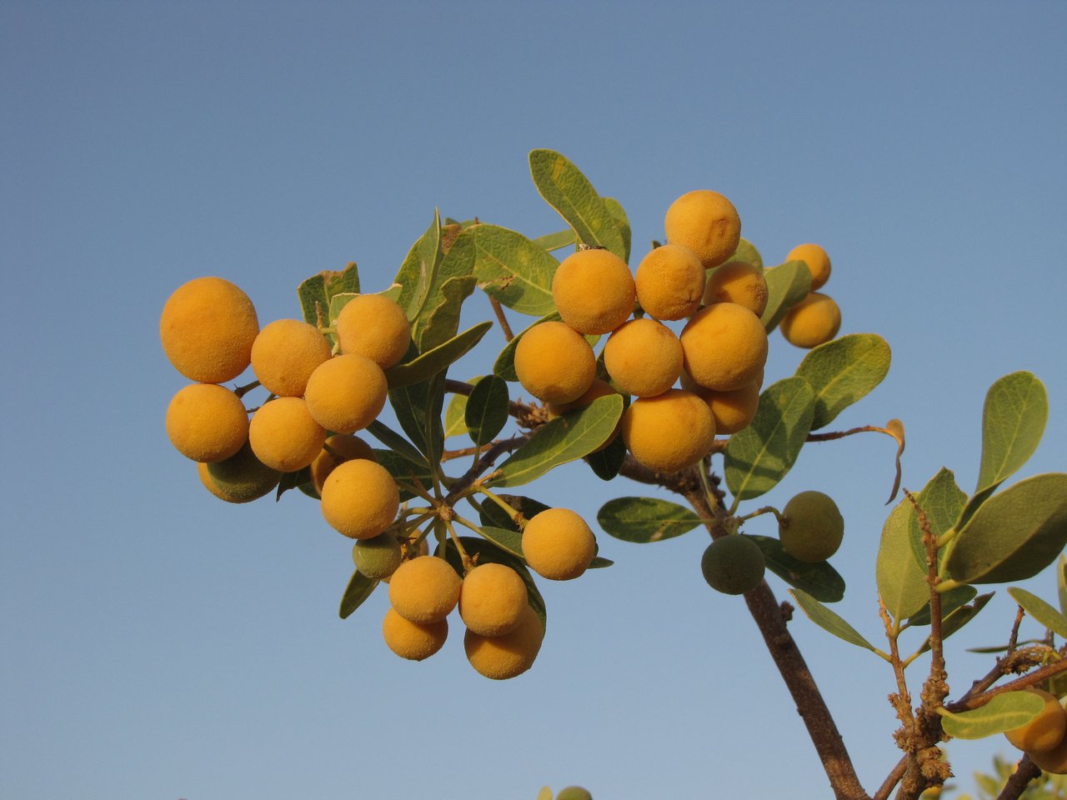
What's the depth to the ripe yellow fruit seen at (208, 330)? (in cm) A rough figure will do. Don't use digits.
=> twenty-six centimetres
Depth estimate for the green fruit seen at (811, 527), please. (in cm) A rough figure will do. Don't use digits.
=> thirty-two centimetres
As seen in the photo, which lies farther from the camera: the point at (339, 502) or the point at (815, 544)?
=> the point at (815, 544)
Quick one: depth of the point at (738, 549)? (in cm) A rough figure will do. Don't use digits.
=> thirty centimetres
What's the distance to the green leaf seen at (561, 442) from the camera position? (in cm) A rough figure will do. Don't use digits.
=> twenty-seven centimetres
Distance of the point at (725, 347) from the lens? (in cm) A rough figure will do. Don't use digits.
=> twenty-six centimetres
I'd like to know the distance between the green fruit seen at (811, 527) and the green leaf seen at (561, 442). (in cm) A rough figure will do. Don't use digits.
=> seven centimetres
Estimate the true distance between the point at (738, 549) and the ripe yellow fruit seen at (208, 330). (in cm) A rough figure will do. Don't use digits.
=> eleven centimetres
